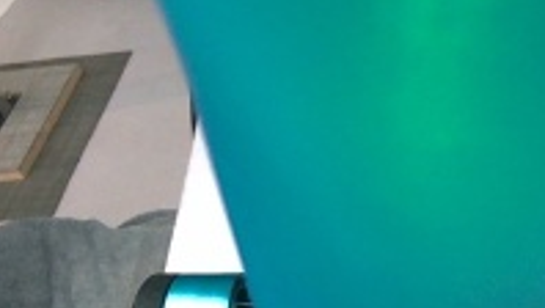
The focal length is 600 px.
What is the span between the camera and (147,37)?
1.994 m

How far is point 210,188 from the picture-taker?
1.083 feet

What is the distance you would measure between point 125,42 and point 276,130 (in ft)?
6.673

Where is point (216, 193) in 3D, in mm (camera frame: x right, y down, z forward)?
(-28, 21, 326)

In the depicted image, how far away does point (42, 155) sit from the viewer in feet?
5.459

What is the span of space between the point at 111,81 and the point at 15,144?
0.318 m

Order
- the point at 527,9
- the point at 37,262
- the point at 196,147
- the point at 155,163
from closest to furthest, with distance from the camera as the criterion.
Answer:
the point at 527,9, the point at 196,147, the point at 37,262, the point at 155,163

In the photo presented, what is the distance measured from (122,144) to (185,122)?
0.164m

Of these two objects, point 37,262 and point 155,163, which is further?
point 155,163

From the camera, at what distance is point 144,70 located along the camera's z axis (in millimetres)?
1862

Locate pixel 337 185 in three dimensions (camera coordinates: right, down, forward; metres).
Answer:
(0.005, 0.002, 0.046)

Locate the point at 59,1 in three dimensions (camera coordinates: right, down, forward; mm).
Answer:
(-720, -525, 2329)

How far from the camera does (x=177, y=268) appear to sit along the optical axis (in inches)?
11.55

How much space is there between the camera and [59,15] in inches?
88.26

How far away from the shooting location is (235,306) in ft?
0.287

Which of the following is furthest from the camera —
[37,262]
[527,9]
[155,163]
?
[155,163]

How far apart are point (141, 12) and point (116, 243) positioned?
182.4 cm

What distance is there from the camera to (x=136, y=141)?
1613mm

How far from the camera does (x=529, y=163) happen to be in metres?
0.039

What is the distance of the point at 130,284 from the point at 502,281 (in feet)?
1.165

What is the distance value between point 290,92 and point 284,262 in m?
0.018

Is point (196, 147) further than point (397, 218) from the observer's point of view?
Yes

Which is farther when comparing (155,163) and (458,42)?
(155,163)
